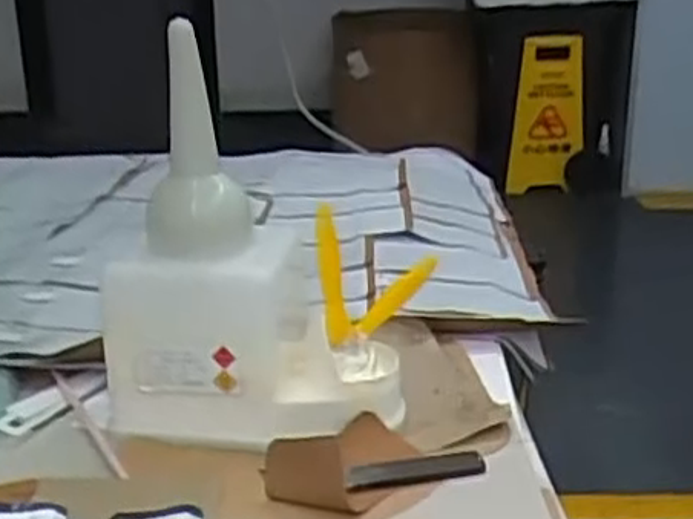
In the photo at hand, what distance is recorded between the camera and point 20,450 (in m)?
0.826

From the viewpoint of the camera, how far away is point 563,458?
6.552 feet

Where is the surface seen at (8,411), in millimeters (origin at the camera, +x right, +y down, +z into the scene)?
(-292, 131, 869)

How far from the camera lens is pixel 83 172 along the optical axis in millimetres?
1498

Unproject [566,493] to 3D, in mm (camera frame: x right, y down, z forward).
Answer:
(431, 460, 1993)

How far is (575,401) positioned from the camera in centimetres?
195.6

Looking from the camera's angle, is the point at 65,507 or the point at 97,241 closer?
the point at 65,507

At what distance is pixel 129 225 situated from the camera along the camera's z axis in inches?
48.77

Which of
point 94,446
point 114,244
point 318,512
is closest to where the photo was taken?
point 318,512

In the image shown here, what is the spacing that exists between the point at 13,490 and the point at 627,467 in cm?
150.3

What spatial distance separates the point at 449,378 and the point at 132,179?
0.693 m

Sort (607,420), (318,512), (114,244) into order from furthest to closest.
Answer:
1. (607,420)
2. (114,244)
3. (318,512)

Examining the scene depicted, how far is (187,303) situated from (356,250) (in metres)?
0.376

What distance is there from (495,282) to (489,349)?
187 mm

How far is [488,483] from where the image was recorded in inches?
31.70

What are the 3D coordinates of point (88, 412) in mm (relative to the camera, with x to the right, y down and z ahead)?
(-231, 137, 902)

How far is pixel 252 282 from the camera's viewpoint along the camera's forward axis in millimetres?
805

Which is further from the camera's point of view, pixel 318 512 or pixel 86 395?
pixel 86 395

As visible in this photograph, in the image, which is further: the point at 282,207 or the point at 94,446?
the point at 282,207

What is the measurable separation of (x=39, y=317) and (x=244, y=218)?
31.4 cm

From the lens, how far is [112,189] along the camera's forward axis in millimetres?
1405

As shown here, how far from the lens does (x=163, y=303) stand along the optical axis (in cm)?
81.5

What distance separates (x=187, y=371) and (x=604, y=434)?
1.345m
